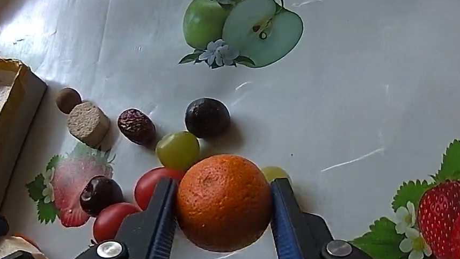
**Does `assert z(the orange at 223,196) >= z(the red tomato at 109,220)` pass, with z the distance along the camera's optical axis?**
no

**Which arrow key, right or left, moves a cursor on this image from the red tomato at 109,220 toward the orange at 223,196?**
right

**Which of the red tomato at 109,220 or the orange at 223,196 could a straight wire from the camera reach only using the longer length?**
the red tomato

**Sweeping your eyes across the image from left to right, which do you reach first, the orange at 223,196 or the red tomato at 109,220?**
the red tomato

